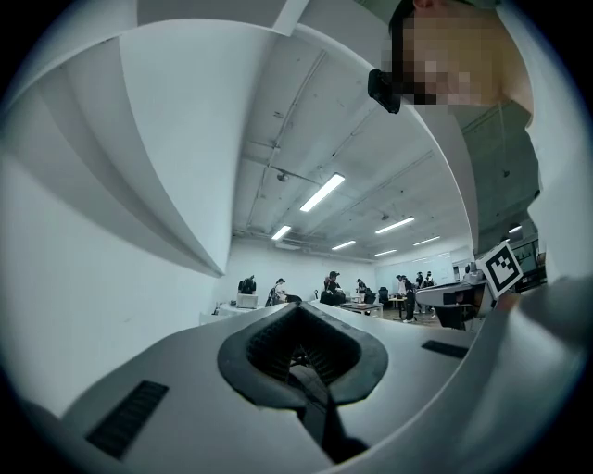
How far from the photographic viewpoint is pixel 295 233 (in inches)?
235.29

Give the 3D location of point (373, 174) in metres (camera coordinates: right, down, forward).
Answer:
(1.661, -1.301, 2.643)

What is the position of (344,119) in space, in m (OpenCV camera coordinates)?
(0.677, -1.634, 1.594)

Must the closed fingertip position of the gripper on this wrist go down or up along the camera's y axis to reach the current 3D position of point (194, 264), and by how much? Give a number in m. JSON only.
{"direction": "down", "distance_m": 0.251}

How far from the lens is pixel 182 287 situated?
94.2cm

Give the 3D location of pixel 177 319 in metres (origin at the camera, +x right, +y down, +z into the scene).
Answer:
(-0.924, 0.662, 0.794)

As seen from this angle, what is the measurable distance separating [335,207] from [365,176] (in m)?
1.39

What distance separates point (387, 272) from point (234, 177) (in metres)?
7.16

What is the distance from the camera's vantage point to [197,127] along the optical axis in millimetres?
376

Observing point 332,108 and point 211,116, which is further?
point 332,108

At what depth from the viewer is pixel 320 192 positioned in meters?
2.47

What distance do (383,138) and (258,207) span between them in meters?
3.42

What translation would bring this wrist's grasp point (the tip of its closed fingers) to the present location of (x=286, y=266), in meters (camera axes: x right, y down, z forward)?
(-0.430, 1.327, 5.982)

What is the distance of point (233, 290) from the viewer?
5010 mm

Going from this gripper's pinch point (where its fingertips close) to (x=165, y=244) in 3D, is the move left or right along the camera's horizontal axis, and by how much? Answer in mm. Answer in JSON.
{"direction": "left", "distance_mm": 719}

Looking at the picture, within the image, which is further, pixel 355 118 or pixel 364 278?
pixel 364 278

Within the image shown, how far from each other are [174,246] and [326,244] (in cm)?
604.1

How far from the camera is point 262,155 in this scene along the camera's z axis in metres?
2.02

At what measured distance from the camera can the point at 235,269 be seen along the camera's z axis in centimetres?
529.9

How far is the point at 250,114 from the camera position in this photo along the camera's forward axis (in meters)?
1.39

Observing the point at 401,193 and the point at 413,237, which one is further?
the point at 413,237

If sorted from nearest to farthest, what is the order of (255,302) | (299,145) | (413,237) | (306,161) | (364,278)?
(299,145), (306,161), (255,302), (413,237), (364,278)

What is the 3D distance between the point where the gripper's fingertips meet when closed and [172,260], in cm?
100.3

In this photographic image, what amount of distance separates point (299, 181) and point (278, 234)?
2065 millimetres

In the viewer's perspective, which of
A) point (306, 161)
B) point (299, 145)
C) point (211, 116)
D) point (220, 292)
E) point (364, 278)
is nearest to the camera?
point (211, 116)

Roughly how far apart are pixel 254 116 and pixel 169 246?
1776 mm

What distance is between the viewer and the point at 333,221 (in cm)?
491.0
